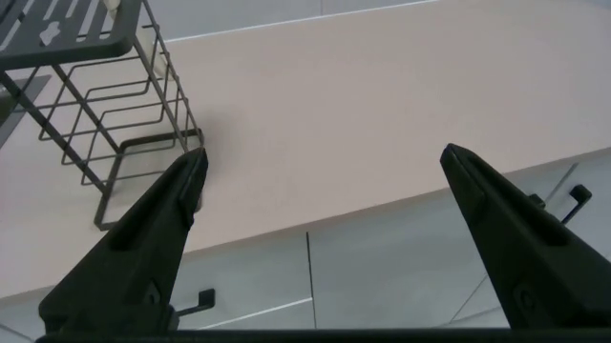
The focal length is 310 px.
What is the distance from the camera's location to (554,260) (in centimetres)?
7.2

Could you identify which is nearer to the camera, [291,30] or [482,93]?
[482,93]

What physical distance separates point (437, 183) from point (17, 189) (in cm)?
48.6

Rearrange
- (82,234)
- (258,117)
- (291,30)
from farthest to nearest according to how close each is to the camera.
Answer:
(291,30), (258,117), (82,234)

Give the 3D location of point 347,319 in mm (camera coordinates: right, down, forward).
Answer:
(80, 253, 544)

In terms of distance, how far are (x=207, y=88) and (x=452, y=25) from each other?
0.540m

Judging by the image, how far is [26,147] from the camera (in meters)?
0.434

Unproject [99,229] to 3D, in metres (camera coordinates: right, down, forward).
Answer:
(-0.207, 0.055, 0.315)

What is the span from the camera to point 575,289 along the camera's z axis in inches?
2.57

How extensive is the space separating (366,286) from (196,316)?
0.775 feet

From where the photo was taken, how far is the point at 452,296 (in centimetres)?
59.5

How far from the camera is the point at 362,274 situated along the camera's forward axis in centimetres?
42.1

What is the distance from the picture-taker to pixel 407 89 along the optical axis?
480 mm

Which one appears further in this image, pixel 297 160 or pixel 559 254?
pixel 297 160

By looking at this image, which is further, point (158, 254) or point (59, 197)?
point (59, 197)

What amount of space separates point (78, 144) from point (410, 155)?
1.456 ft

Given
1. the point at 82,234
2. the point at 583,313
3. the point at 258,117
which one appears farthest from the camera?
the point at 258,117

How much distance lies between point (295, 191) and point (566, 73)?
1.616ft

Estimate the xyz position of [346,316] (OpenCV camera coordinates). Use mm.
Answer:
(75, 243, 532)

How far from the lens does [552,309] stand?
0.070m

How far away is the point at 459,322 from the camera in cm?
79.5

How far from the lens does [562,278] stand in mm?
68

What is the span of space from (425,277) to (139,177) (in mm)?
433
